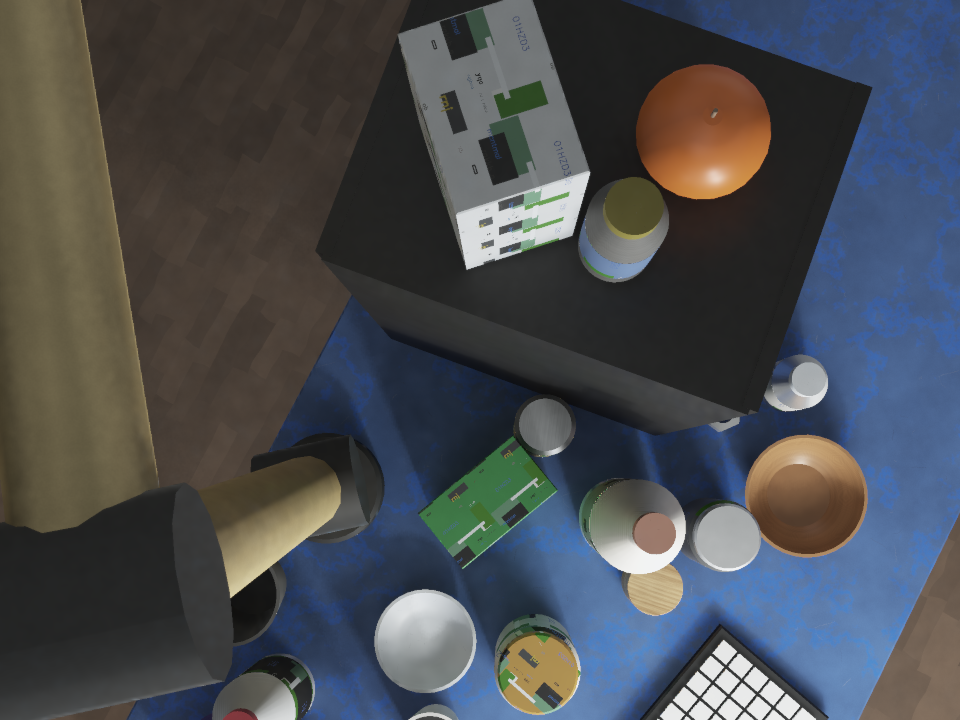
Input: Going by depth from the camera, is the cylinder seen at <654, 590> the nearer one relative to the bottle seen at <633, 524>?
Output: Nope.
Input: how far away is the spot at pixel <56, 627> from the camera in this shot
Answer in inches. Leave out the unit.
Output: 18.2
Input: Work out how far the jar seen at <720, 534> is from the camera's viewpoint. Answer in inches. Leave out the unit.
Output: 43.1
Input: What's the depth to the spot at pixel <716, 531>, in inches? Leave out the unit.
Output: 43.2
